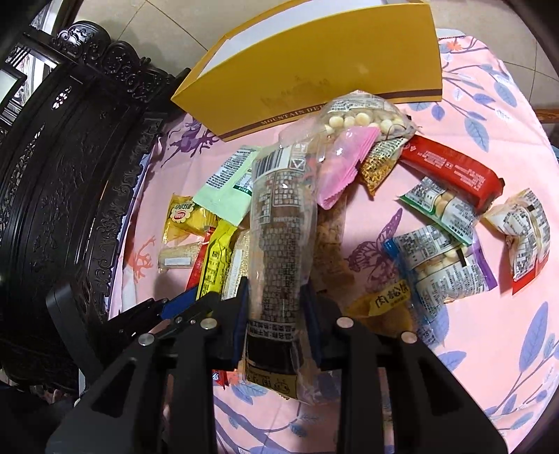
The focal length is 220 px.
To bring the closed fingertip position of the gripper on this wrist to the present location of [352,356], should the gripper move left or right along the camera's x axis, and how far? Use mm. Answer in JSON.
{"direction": "right", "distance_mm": 24}

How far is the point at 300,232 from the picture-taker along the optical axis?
0.344 feet

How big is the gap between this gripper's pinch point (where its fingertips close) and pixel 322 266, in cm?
4.1

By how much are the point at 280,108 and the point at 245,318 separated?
0.787 ft

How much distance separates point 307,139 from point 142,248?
1.254ft

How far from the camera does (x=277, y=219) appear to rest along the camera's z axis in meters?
0.107

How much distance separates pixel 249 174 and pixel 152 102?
0.424 meters

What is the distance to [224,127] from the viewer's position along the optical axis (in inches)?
11.46

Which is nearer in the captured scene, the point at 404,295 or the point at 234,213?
the point at 404,295

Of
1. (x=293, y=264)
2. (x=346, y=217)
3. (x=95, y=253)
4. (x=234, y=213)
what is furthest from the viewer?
(x=95, y=253)

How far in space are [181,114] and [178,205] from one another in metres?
0.395

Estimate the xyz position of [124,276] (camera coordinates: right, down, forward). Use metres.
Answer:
(-0.336, 0.106, 0.380)

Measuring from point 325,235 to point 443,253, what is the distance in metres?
0.093

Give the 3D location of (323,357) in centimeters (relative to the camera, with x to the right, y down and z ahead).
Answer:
(1.6, 4.4, 6.3)

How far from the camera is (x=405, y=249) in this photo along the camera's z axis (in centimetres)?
13.7

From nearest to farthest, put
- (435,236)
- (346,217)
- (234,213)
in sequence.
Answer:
(435,236) → (346,217) → (234,213)

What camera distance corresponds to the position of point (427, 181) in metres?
0.136

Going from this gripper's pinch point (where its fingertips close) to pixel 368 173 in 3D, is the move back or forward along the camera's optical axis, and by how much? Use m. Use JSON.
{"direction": "forward", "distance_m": 0.025}

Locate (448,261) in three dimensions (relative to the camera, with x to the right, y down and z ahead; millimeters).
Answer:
(118, 23, 112)

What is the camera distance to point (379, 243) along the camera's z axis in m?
0.159

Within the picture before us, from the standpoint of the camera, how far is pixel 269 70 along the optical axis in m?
0.180

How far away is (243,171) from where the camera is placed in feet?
0.758

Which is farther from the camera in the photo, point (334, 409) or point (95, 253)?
point (95, 253)

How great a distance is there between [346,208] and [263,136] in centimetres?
16.6

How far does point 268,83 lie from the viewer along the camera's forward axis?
199 mm

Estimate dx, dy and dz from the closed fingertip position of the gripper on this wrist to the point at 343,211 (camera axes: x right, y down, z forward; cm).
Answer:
(5.7, -5.1, 5.4)

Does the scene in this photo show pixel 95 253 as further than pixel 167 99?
No
